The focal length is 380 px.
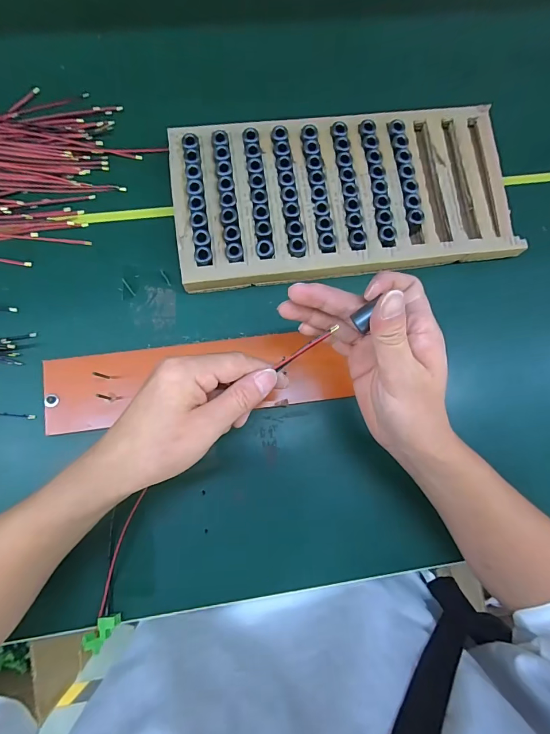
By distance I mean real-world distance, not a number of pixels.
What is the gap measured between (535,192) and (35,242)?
55.5 cm

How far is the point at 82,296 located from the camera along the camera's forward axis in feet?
1.272

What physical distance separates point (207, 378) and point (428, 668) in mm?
252

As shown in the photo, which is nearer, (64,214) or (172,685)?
(172,685)

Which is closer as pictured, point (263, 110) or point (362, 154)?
point (362, 154)

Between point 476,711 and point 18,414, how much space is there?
42.2 centimetres

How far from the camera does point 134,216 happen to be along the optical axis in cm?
40.7

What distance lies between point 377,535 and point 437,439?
0.499ft

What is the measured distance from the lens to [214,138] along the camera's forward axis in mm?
392

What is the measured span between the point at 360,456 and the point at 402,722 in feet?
0.655

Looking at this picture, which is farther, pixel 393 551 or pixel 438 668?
pixel 393 551

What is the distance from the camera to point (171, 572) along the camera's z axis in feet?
1.159

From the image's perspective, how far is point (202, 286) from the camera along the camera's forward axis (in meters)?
0.382

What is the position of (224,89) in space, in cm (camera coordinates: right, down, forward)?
(-5.8, -32.3, 44.1)

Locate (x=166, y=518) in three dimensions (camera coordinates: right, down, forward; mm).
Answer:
(-103, 143, 359)

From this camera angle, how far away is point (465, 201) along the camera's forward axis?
0.414 metres

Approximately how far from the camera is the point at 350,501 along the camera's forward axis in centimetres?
37.5

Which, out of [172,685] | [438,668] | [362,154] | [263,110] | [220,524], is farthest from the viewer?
[263,110]

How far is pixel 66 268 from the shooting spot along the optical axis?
392mm

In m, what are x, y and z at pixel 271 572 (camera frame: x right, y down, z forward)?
(-0.003, 0.197, 0.363)

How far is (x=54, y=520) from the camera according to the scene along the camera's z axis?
0.245m

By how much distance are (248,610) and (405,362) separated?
0.261 m

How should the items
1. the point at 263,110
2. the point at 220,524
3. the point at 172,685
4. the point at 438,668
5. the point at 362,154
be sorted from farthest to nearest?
the point at 263,110 → the point at 362,154 → the point at 220,524 → the point at 438,668 → the point at 172,685
